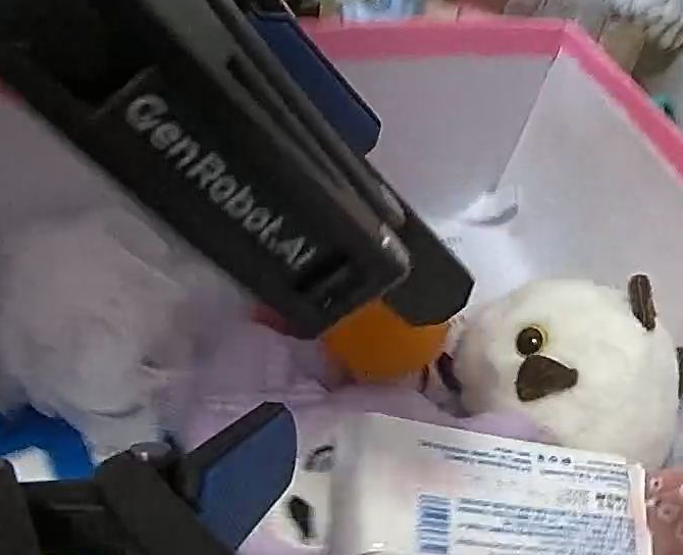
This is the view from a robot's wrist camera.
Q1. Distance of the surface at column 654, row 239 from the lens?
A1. 257 millimetres

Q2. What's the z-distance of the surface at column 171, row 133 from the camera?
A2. 89 millimetres

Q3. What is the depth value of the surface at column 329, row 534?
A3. 197 millimetres

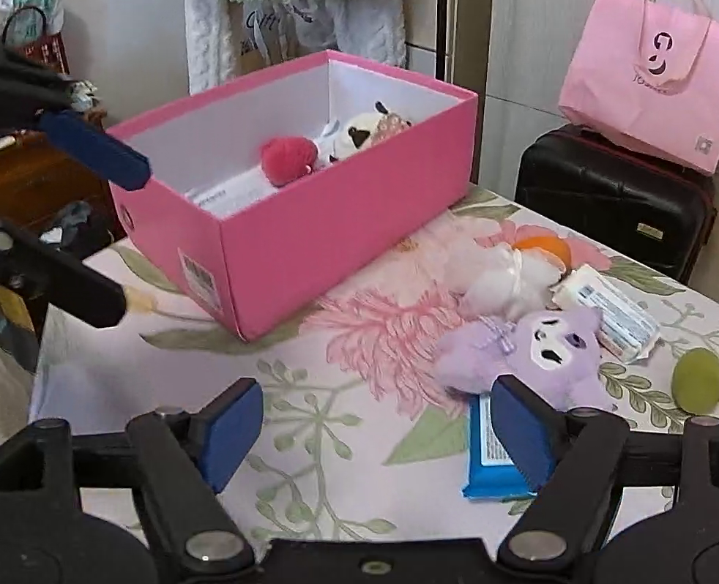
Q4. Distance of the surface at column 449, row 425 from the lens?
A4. 338 millimetres

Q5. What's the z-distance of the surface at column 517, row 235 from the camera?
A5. 487 millimetres

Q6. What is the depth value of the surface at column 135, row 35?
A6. 1456 millimetres

